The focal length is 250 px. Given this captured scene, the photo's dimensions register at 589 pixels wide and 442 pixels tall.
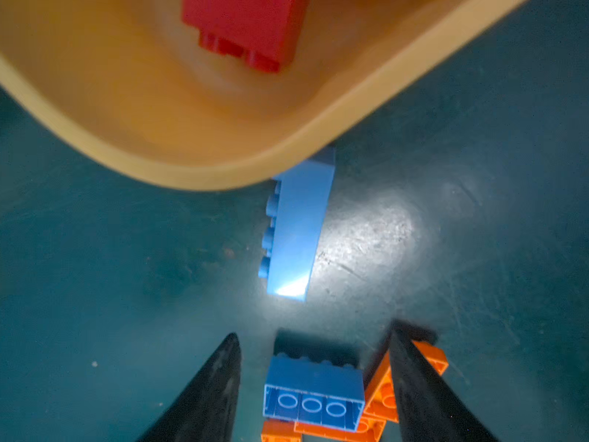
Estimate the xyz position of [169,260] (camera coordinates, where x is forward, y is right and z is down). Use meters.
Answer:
(0.162, -0.078, 0.023)

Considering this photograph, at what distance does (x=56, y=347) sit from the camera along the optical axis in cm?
21.1

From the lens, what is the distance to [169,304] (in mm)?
177

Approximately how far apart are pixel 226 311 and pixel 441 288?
0.138m

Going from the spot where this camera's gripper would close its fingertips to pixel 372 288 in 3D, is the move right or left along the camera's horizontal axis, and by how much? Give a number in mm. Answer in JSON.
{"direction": "right", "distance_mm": 43}

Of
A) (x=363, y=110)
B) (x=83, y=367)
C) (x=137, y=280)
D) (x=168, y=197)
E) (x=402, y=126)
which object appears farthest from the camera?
(x=83, y=367)

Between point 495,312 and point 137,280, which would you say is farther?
point 137,280

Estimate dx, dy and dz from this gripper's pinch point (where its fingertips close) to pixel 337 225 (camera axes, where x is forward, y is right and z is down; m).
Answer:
(0.041, 0.019, -0.045)

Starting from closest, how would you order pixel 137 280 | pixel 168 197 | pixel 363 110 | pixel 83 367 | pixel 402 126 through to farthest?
pixel 363 110 < pixel 402 126 < pixel 168 197 < pixel 137 280 < pixel 83 367

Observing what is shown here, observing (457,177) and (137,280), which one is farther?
(137,280)

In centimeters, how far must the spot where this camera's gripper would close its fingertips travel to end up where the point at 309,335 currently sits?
8.1

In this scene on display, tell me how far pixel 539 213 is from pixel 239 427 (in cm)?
26.8

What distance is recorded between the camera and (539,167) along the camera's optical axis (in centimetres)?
11.2

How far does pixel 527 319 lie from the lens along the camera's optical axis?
0.147 m

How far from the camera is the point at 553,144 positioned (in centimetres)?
10.8

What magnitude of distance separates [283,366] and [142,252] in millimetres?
114

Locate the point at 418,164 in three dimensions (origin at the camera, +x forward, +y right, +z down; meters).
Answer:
(0.119, 0.062, -0.026)

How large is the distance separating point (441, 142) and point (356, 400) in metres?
0.150

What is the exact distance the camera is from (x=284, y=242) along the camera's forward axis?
0.111 m

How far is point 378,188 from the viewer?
126mm

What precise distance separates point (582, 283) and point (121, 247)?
0.275 m

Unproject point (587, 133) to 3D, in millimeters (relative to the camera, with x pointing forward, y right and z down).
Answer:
(104, 133, -37)

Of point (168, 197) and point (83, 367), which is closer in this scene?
point (168, 197)

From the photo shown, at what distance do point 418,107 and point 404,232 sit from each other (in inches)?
2.37

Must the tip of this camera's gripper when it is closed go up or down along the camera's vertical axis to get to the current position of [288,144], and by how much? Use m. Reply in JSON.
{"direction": "up", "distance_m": 0.063}

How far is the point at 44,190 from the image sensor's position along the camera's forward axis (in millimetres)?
152

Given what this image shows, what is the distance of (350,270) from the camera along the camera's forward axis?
14.8 centimetres
